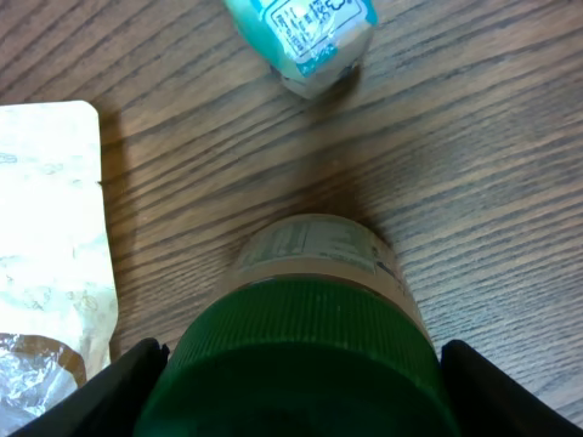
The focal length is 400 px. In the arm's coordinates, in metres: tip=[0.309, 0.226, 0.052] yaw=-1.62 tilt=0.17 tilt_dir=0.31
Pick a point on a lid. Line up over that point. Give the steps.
Lid: at (304, 359)
Spot straight below the gripper: (322, 265)
Gap right in the picture ≈ 0.001 m
Gap up in the picture ≈ 0.021 m (measured in the arm's xy plane; from this camera angle, the point appears below the landing spot)
Picture right, in the arm's axes = (cos(yaw), sin(yaw)) = (cos(-1.62), sin(-1.62)) = (-0.049, -0.999)
Picture up, in the arm's axes = (-sin(yaw), cos(yaw)) = (0.999, -0.049)
Move = gap right * picture right + gap up * picture up = 0.001 * (-0.049, -0.999) + 0.021 * (0.999, -0.049) = (0.021, -0.002) m
Target = tip + move = (0.309, 0.226) + (0.021, -0.002) = (0.330, 0.224) m
Distance to move = sqrt(0.021^2 + (-0.002)^2) = 0.021 m
Lined up before moving (within 0.02 m)? 0.021 >= 0.02, so no
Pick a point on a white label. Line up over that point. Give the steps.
White label: at (306, 22)
Spot straight below the gripper: (322, 265)
Gap right in the picture ≈ -0.002 m
Gap up in the picture ≈ 0.076 m
Picture right, in the arm's axes = (cos(yaw), sin(yaw)) = (cos(-1.62), sin(-1.62)) = (-0.049, -0.999)
Picture up, in the arm's axes = (-sin(yaw), cos(yaw)) = (0.999, -0.049)
Move = gap right * picture right + gap up * picture up = -0.002 * (-0.049, -0.999) + 0.076 * (0.999, -0.049) = (0.076, -0.002) m
Target = tip + move = (0.309, 0.226) + (0.076, -0.002) = (0.385, 0.224) m
Distance to move = sqrt(0.076^2 + (-0.002)^2) = 0.076 m
Lined up before moving (within 0.02 m)? 0.076 >= 0.02, so no
